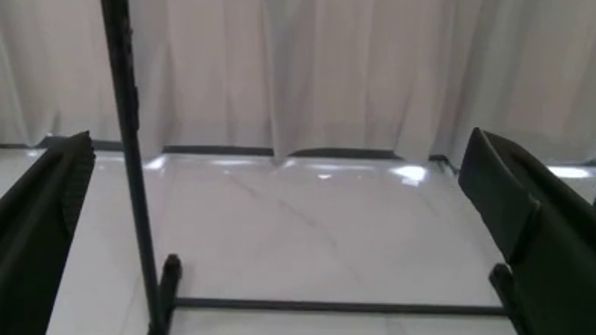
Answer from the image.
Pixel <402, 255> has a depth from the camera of 118.9 centimeters.
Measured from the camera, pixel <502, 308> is 105.2 centimeters away.
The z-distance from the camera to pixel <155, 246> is 115.5 centimeters.
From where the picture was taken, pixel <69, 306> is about 96.7 centimeters away.
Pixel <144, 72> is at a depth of 135.7 centimeters.
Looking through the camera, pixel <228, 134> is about 149.9 centimeters away.
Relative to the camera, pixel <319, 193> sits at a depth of 138.6 centimeters.
